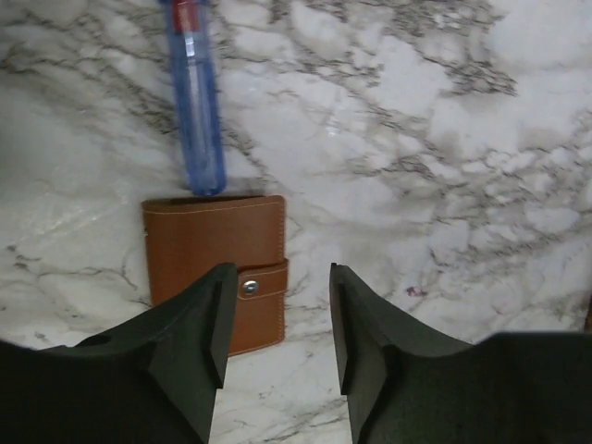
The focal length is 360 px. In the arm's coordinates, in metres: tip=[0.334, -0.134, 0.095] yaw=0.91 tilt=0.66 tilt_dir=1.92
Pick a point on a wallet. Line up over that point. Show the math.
Wallet: pixel (194, 233)
Spot straight below the gripper: (244, 226)
Error right in the image ≈ -0.027 m
Error up in the image ≈ 0.001 m
Image right, in the arm's axes = (cos(yaw), sin(yaw)) = (cos(0.91), sin(0.91)) = (0.614, 0.790)
Image up, in the arm's axes = (-sin(yaw), cos(yaw)) = (-0.790, 0.614)
Move = error right · image right + error up · image up = -0.027 · (0.614, 0.790) + 0.001 · (-0.790, 0.614) = (-0.017, -0.021) m
Goal = tip + move = (0.334, -0.134) + (-0.017, -0.021) = (0.317, -0.155) m
Length of the move = √((-0.017)² + (-0.021)²) = 0.027 m
Already lined up (within 0.02 m)? 0.027 ≥ 0.02, so no
